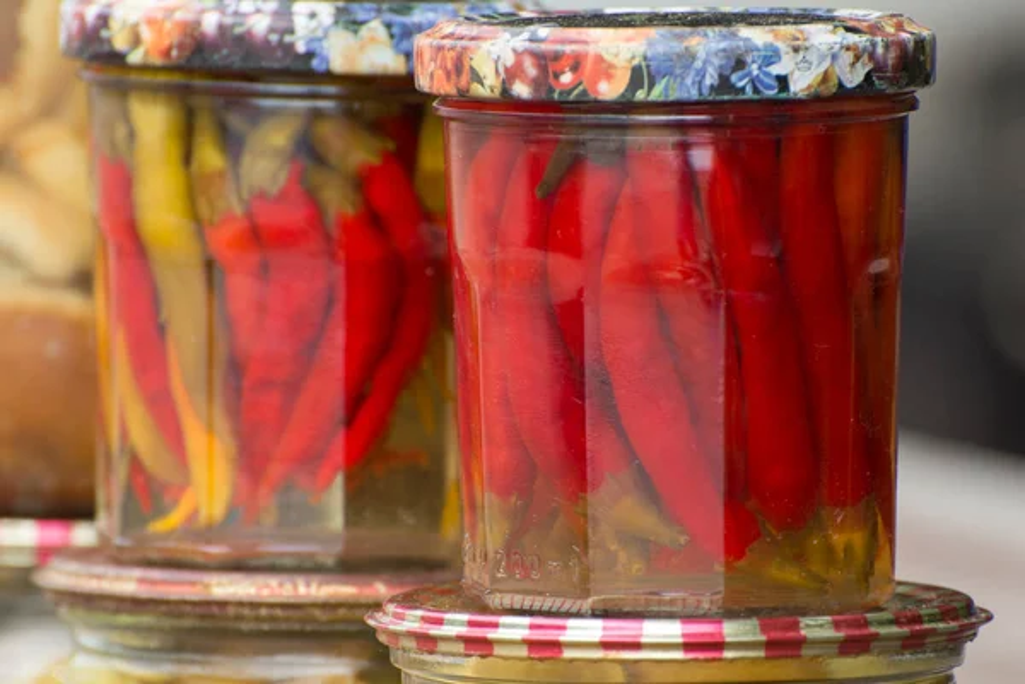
Need to know how long the screw-top lid @ x=677, y=55 is before moving on.
Answer:
I'd guess 71 mm.
How long is the red and white striped lid @ x=675, y=640, measured along its longest visible side?
Answer:
Best guess, 86 mm.
How long does the jar neck @ x=682, y=112 measure from end to end?
Answer:
About 66 mm, I think.
